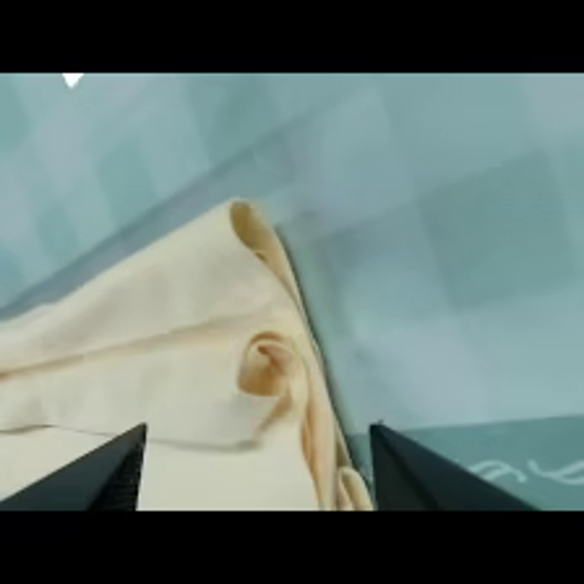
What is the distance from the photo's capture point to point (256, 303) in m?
0.25

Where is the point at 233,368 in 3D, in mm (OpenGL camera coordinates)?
(-9, -20, -265)

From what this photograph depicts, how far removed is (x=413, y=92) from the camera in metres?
0.18

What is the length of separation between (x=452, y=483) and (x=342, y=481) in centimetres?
11.2

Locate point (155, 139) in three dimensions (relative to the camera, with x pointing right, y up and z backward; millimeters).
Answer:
(-44, 82, -265)

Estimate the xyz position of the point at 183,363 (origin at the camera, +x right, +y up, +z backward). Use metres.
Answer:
(-0.034, -0.019, -0.288)

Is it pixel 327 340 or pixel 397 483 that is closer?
pixel 397 483

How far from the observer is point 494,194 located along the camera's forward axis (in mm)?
178

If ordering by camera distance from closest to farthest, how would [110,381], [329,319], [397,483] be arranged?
[397,483] < [329,319] < [110,381]

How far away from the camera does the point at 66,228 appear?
1.106 ft

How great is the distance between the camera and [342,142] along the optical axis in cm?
20.4

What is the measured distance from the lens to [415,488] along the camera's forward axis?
15.7cm

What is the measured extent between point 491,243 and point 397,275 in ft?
0.11

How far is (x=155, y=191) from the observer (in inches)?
10.92

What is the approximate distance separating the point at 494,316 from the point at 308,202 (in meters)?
0.08

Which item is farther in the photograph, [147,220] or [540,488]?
[147,220]

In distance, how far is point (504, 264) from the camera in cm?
18.3

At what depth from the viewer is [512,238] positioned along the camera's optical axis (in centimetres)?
17.9

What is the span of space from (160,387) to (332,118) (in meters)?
0.16

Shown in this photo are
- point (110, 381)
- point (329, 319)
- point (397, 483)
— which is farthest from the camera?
point (110, 381)

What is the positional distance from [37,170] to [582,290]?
28.2 centimetres

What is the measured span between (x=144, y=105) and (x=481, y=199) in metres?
0.15
